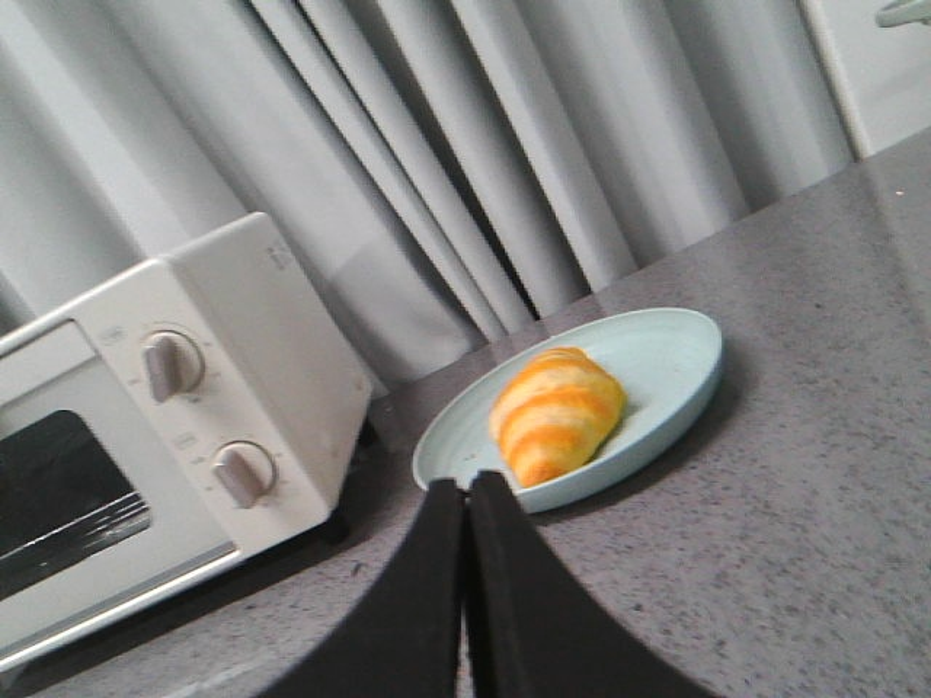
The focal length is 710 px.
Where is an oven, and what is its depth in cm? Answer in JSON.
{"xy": [162, 422], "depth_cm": 40.8}
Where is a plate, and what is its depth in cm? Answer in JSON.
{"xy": [668, 364], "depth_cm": 44.5}
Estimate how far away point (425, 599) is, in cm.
7.7
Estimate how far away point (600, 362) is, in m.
0.496
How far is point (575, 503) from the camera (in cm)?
36.5
